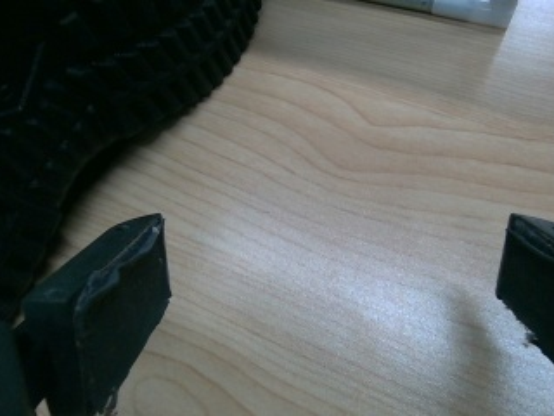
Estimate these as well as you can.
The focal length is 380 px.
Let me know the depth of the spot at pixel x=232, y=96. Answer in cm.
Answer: 17.1
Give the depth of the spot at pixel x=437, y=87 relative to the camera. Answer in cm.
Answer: 15.6
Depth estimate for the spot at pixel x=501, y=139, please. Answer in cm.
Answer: 13.7
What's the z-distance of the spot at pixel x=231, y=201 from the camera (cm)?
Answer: 14.2
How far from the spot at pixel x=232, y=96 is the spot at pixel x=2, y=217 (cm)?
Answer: 9.9
